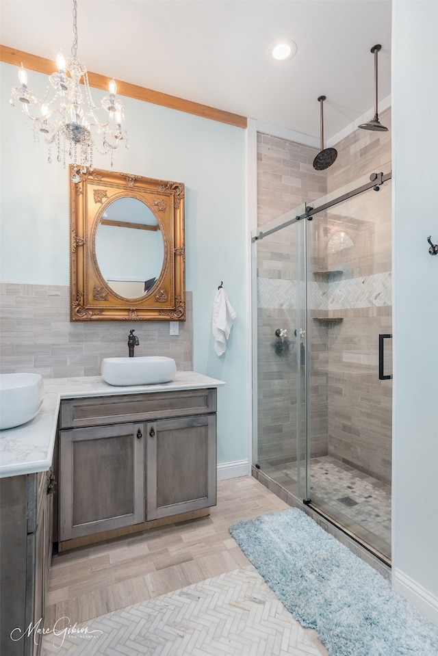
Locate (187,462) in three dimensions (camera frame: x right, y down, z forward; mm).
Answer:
(-184, 799, 2021)

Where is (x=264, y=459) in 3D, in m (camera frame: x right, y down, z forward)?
(0.36, 1.03, 2.67)

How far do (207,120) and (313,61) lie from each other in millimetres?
833

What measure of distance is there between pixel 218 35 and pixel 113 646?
301 centimetres

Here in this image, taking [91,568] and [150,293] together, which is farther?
[150,293]

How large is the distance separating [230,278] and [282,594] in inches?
79.0

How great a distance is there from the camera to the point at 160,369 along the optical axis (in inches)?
77.6

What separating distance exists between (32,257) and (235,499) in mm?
2083

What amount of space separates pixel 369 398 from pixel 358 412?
14 centimetres

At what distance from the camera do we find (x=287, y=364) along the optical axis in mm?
2451

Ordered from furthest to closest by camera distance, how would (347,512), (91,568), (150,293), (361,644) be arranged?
1. (150,293)
2. (347,512)
3. (91,568)
4. (361,644)

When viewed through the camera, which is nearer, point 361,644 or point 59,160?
point 361,644

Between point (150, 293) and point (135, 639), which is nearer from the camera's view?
point (135, 639)

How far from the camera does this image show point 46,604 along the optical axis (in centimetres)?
143

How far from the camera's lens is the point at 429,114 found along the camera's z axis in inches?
54.2

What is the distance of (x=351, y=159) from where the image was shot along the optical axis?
2.88 metres

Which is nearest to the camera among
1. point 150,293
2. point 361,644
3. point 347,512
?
point 361,644

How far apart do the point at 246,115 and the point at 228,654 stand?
10.7 ft

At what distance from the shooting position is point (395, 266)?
1549 millimetres

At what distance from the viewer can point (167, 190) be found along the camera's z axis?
2453 mm

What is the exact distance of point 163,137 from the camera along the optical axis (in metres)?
2.49

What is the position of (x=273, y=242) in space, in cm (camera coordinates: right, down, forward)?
(41, -65, 258)

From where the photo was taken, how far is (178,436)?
200 centimetres
